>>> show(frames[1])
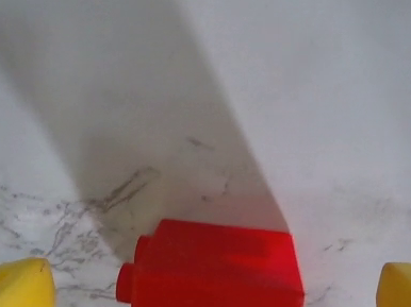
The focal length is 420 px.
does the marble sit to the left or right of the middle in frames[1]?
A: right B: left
A: right
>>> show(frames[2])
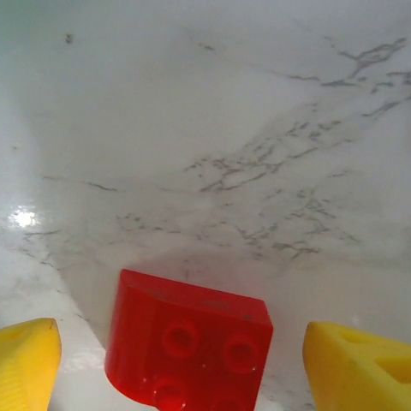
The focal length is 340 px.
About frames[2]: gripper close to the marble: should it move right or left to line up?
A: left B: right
A: left
